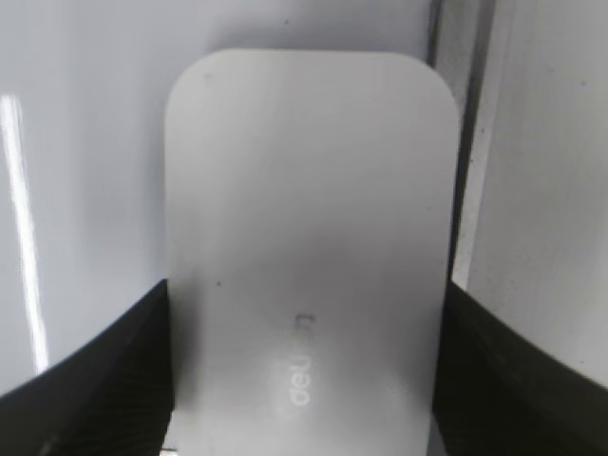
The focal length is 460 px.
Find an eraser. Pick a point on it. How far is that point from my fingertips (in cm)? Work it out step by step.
Where the fingertips would meet: at (301, 308), depth: about 12.1 cm
Eraser: at (304, 190), depth: about 9.9 cm
Ahead = object depth - fingertip depth = 9.9 - 12.1 = -2.2 cm
Right of the fingertips: about 0.1 cm
Down from the fingertips: about -3.0 cm
Distance = sqrt(ahead^2 + right^2 + down^2) = sqrt((-2.2)^2 + 0.1^2 + (-3.0)^2) = 3.7 cm
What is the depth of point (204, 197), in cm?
10.0
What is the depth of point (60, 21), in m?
0.127
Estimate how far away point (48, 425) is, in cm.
6.2
